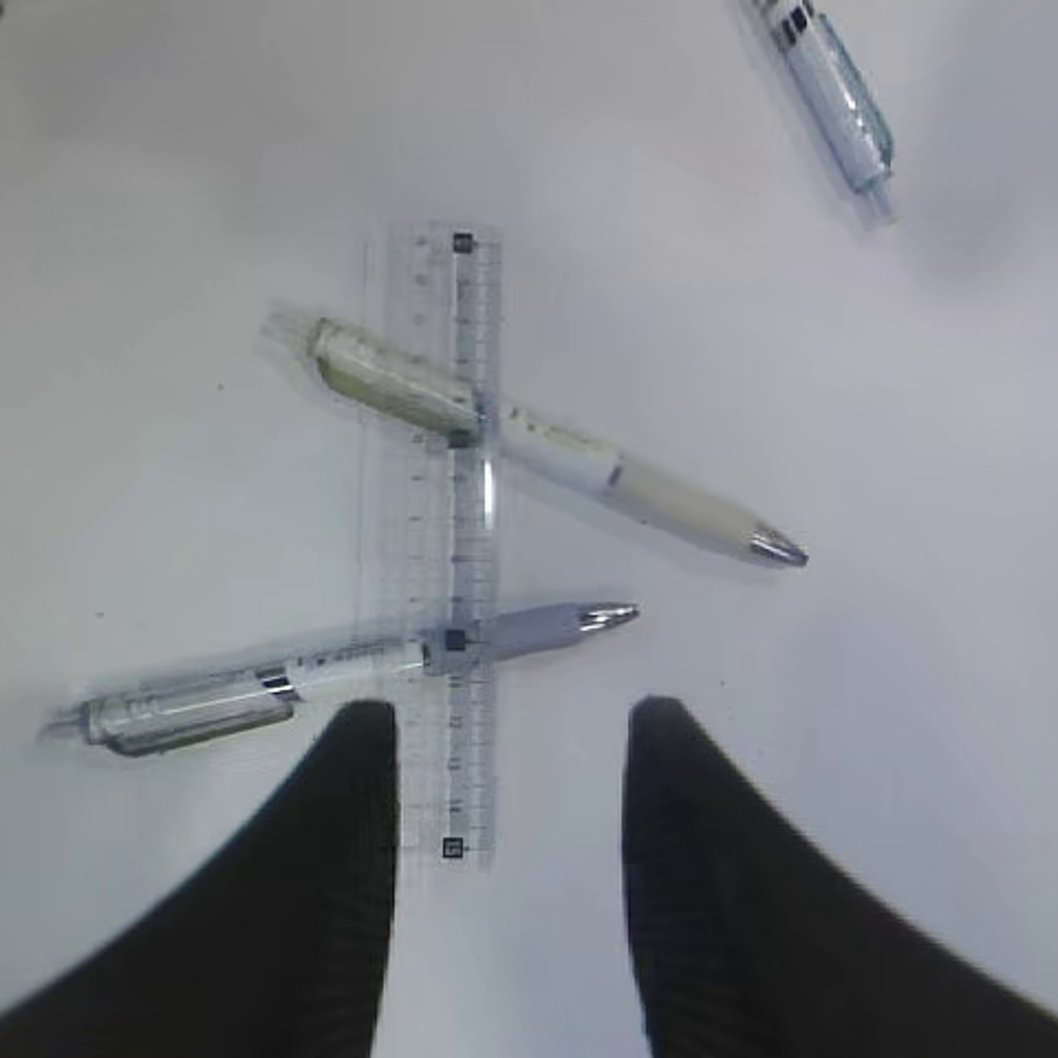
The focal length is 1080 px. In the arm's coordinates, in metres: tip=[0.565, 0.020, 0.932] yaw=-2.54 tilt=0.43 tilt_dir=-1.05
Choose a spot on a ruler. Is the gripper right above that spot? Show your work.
Ruler: pixel (430, 486)
Where the gripper would land: (482, 654)
Gap right in the image ≈ -0.013 m
Gap up in the image ≈ 0.043 m
Image right, in the arm's axes = (cos(yaw), sin(yaw)) = (cos(-2.54), sin(-2.54)) = (-0.824, -0.566)
Image up, in the arm's axes = (-sin(yaw), cos(yaw)) = (0.566, -0.824)
Move = gap right * image right + gap up * image up = -0.013 * (-0.824, -0.566) + 0.043 * (0.566, -0.824) = (0.035, -0.028) m
Goal = tip + move = (0.565, 0.020) + (0.035, -0.028) = (0.600, -0.008) m
Distance to move = sqrt(0.035^2 + (-0.028)^2) = 0.045 m
Lined up (within 0.02 m)? 0.045 >= 0.02, so no
